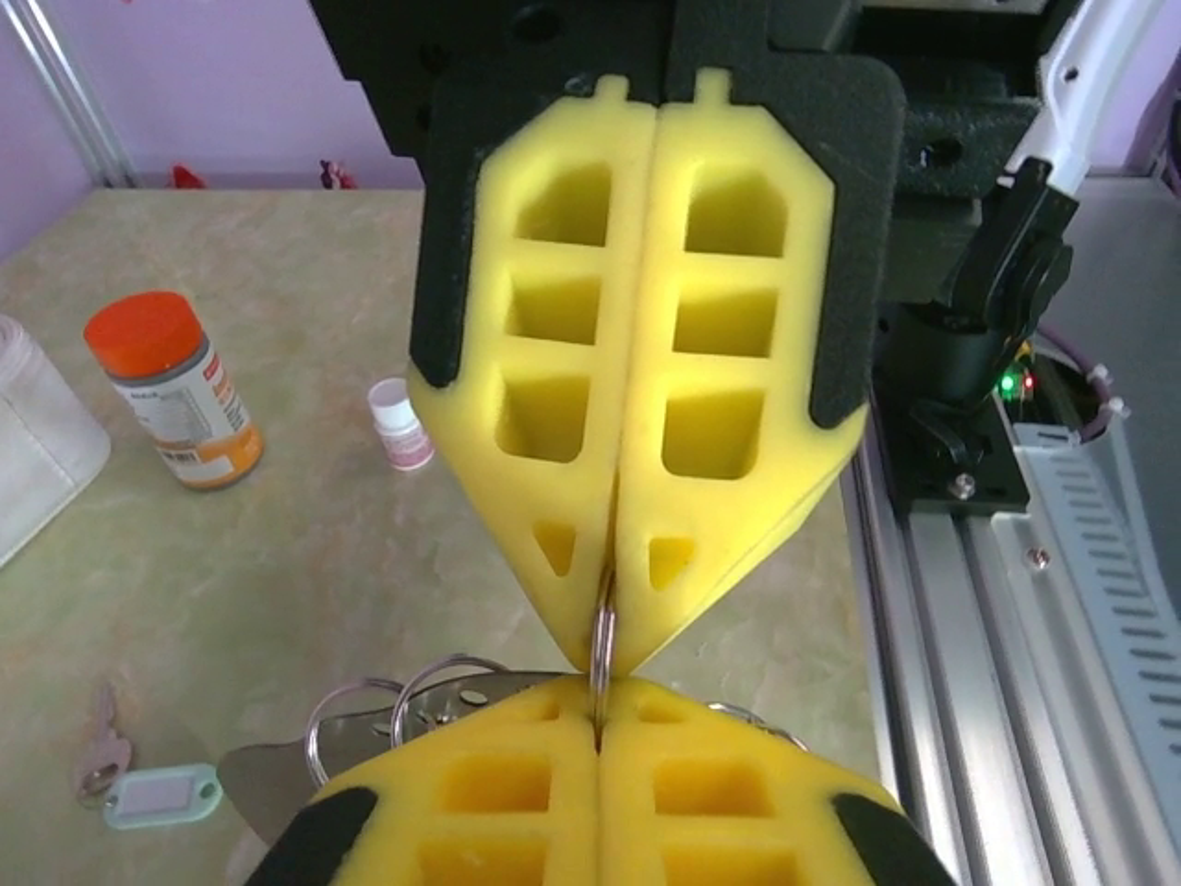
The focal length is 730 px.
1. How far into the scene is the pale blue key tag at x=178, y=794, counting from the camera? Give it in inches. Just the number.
11.9
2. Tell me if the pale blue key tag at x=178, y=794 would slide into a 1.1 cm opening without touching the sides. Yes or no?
no
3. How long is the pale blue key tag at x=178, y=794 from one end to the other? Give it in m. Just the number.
0.049
